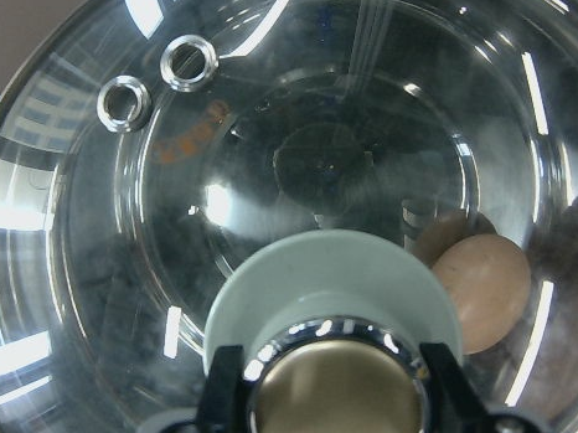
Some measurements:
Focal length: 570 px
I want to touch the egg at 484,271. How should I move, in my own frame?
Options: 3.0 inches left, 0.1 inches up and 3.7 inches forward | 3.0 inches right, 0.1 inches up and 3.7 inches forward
3.0 inches right, 0.1 inches up and 3.7 inches forward
